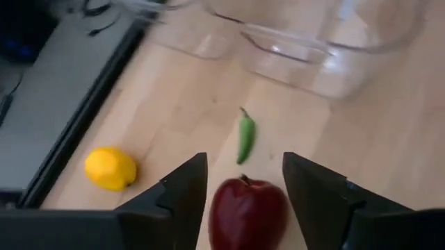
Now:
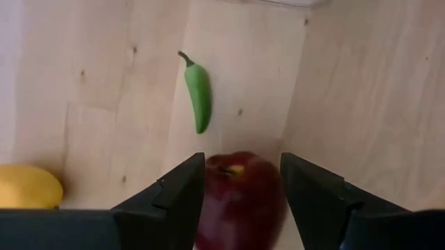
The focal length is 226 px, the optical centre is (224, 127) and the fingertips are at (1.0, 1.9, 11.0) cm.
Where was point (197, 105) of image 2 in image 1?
[242, 143]
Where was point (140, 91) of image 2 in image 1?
[208, 127]
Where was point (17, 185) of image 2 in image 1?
[117, 159]
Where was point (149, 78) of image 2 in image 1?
[216, 120]
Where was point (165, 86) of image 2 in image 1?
[224, 128]
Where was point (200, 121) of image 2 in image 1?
[241, 155]
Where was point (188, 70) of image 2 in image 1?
[243, 119]
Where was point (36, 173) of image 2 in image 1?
[128, 156]
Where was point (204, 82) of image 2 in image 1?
[251, 130]
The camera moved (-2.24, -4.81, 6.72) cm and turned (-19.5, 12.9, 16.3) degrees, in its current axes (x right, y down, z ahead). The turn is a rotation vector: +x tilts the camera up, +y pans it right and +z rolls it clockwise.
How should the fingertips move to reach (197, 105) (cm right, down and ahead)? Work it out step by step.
Same point in image 1: (242, 143)
Lens distortion: small
Corrected for the turn = (242, 143) rotated by (19.5, -12.9, -16.3) degrees = (183, 67)
Shift in y = 67 - 105 = -38 px
Pixels from centre = 67 - 127 = -60 px
Depth = (focal length * move down - pixels from centre * move ahead) / shift = (226 * (-4.81) - (-60) * 6.72) / (-38) = (-1087.06 - (-403.2)) / (-38) = -683.86 / (-38) = 18.0 cm
Right of the camera = (x - centre x) * depth / focal length = (197 - 224) * 18.0 / 226 = -2.2 cm
Down from the camera = (y - centre y) * depth / focal length = (105 - 127) * 18.0 / 226 = -1.8 cm
Offset = (right, down, depth) - fingertips = (-2.2, -1.8, 18.0) - (1.0, 1.9, 11.0) = (-3.2, -3.7, 7.0) cm
Between the fingers? no
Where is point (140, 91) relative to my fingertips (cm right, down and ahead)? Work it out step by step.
Same point in image 1: (208, 127)
Lens distortion: small
Corrected for the turn = (208, 127) rotated by (19.5, -12.9, -16.3) degrees = (142, 59)
Shift in y = 59 - 91 = -32 px
Pixels from centre = 59 - 127 = -68 px
Depth = (focal length * move down - pixels from centre * move ahead) / shift = (226 * (-4.81) - (-68) * 6.72) / (-32) = (-1087.06 - (-456.96)) / (-32) = -630.1 / (-32) = 19.7 cm
Right of the camera = (x - centre x) * depth / focal length = (140 - 224) * 19.7 / 226 = -7.3 cm
Down from the camera = (y - centre y) * depth / focal length = (91 - 127) * 19.7 / 226 = -3.1 cm
Offset = (right, down, depth) - fingertips = (-7.3, -3.1, 19.7) - (1.0, 1.9, 11.0) = (-8.3, -5.0, 8.7) cm
Between the fingers? no
